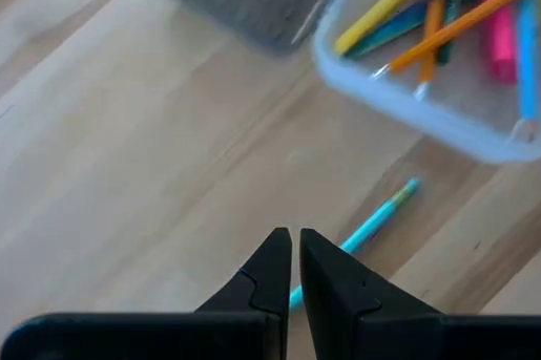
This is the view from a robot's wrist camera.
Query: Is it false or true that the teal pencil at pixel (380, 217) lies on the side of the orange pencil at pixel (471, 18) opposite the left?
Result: false
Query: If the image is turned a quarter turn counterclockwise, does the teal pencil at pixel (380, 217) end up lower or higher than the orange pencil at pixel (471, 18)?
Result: lower
